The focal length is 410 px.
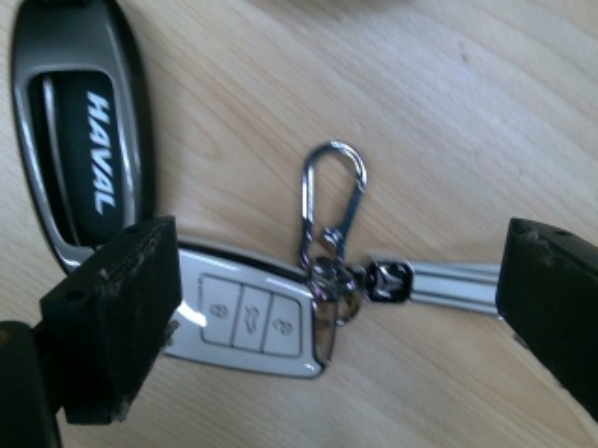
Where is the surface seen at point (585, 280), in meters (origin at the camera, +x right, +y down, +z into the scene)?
(0.050, 0.010, 0.070)

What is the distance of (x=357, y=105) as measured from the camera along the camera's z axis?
5.54 inches

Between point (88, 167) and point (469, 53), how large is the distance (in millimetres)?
133

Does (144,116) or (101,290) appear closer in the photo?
(101,290)

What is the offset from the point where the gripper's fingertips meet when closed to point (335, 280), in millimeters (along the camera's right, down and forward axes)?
(2, 13, 27)

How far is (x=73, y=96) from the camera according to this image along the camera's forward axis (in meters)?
0.122

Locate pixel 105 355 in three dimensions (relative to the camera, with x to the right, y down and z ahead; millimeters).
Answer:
(-31, 21, 66)

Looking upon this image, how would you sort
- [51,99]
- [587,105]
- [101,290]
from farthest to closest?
[587,105], [51,99], [101,290]

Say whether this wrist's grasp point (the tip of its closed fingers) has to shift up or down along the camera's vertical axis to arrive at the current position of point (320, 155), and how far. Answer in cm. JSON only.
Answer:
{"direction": "up", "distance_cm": 3.0}

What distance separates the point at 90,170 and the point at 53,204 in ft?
0.054

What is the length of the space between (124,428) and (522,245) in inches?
5.96

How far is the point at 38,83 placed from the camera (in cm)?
12.0

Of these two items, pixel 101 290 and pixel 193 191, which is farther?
pixel 193 191

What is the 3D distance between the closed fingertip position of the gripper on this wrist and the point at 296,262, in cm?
3.8

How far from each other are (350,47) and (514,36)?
0.058 metres

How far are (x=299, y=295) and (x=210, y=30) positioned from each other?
0.093 m

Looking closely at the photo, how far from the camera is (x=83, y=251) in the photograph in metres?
0.133

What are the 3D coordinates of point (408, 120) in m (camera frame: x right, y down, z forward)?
(0.039, -0.037, 0.143)

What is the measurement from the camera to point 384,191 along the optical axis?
0.146 metres

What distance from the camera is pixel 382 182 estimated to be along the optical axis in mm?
145

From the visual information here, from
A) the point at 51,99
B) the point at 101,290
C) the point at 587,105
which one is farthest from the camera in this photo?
the point at 587,105

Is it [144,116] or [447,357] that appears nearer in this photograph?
[144,116]

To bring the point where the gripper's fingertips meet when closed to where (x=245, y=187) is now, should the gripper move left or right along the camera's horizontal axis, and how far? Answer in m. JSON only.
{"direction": "left", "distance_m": 0.029}

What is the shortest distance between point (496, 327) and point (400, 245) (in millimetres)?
51

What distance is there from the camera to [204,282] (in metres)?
0.132

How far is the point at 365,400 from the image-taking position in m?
0.157

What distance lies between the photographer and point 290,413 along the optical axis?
0.514 feet
